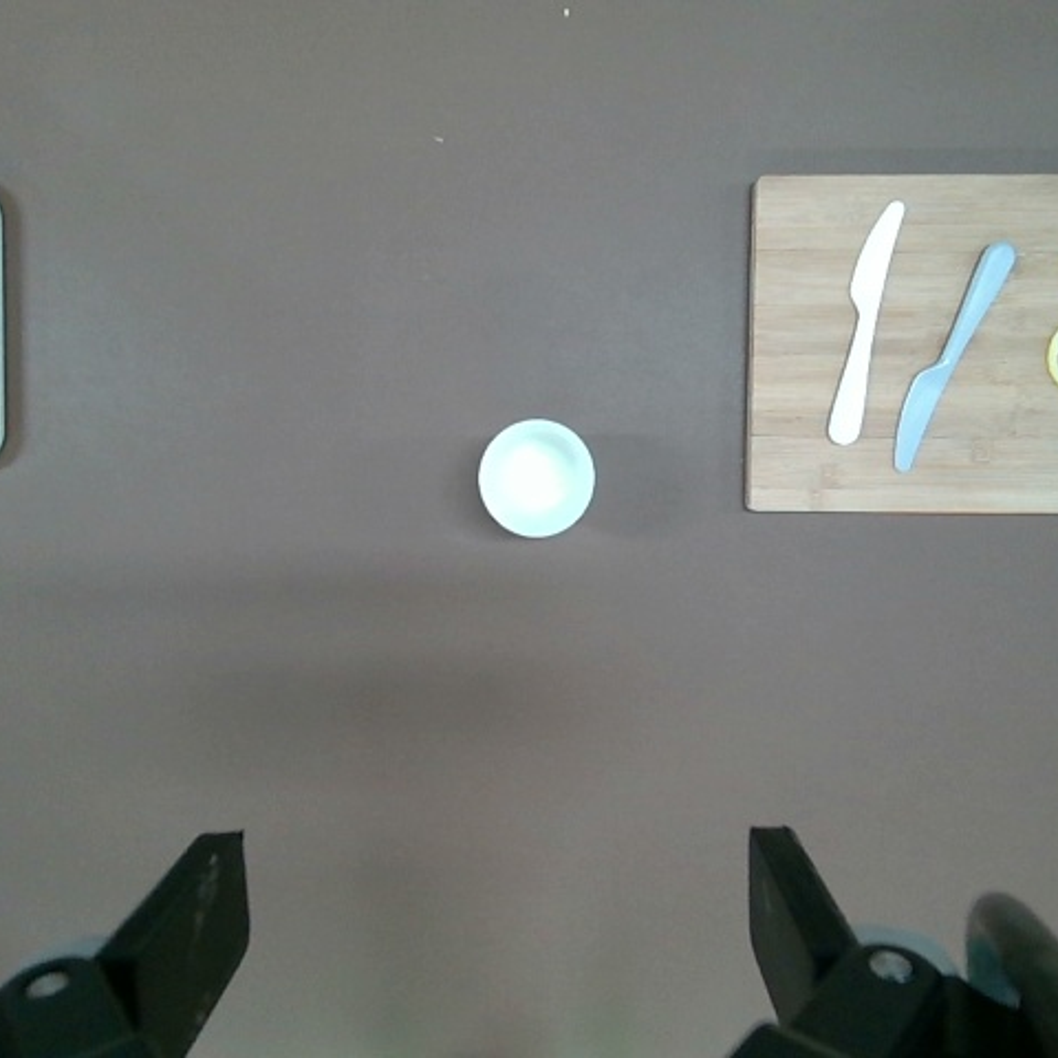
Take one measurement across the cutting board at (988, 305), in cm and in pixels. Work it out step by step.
True size: about 24.0 cm
Edge pixels: (988, 177), (988, 512)
Size in pixels = 512 - 177 = 335 px
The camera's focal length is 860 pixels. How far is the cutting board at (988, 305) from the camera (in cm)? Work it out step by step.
Depth = focal length * true size / size in pixels = 860 * 24.0 / 335 = 61.6 cm
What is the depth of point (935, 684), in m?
0.654
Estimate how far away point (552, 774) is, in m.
0.670
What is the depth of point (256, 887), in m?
0.687
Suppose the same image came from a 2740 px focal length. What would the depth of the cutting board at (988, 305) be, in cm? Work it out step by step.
Depth = focal length * true size / size in pixels = 2740 * 24.0 / 335 = 196.3 cm
